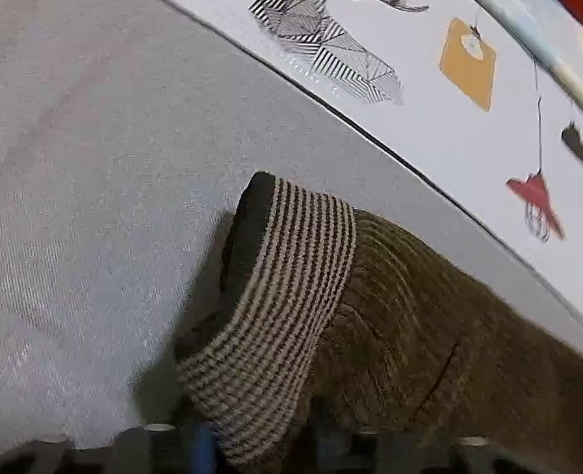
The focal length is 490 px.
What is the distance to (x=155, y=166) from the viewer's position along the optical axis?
0.756ft

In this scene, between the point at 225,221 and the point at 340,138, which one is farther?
the point at 340,138

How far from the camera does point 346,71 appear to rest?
0.327 meters

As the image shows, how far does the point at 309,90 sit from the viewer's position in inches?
11.89

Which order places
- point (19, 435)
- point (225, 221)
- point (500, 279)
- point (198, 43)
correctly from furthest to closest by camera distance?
1. point (500, 279)
2. point (198, 43)
3. point (225, 221)
4. point (19, 435)

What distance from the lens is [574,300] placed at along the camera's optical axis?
0.365m

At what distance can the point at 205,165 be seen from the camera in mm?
243

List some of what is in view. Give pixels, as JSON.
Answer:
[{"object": "striped waistband", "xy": [277, 311]}]

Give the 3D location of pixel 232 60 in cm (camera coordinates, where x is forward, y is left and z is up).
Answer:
(28.2, 3.5, 10.8)

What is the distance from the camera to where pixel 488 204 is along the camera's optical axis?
346 millimetres

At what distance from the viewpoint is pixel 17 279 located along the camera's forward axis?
17.9 centimetres

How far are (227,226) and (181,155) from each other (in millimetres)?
44

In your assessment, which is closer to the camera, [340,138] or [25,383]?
[25,383]

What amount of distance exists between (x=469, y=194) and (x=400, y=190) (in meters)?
0.071

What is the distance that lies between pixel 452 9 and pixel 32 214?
1.500 ft

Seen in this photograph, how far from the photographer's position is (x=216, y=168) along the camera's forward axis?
9.68 inches

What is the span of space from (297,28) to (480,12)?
30.2 cm

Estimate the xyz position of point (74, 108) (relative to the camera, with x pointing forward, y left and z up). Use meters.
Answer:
(0.221, 0.107, 0.067)
